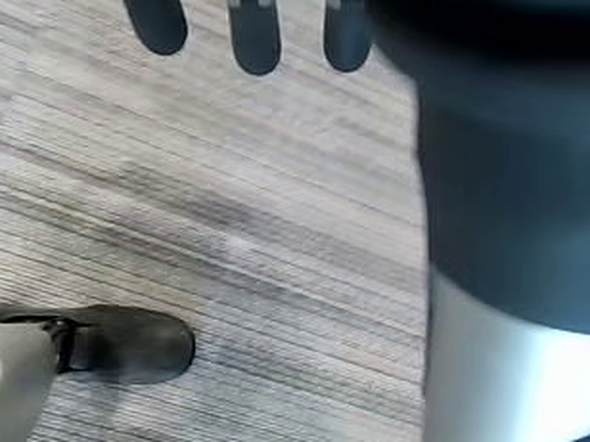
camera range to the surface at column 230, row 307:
0.55 metres
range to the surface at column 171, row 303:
0.54 metres
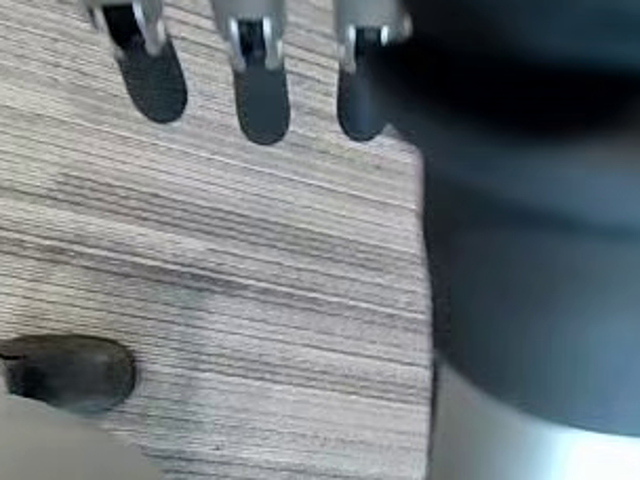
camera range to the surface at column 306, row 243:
0.60 metres
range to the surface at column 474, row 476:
0.09 metres
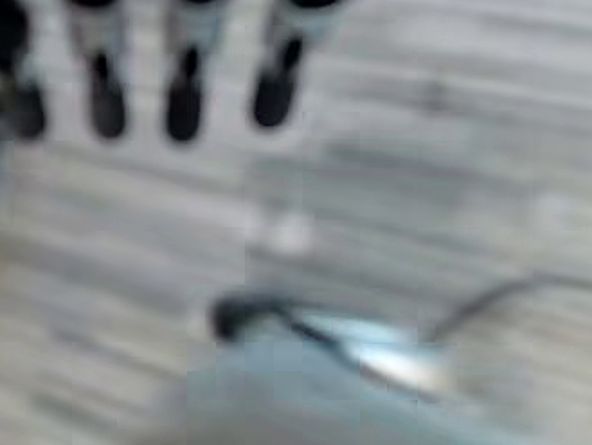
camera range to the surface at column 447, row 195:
0.63 metres
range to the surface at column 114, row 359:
0.62 metres
